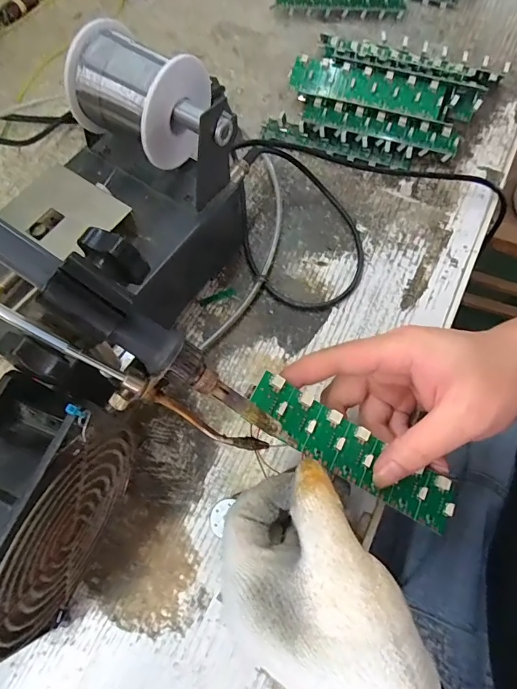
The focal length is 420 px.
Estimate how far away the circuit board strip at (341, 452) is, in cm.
24.4
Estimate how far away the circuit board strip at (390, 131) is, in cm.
38.8
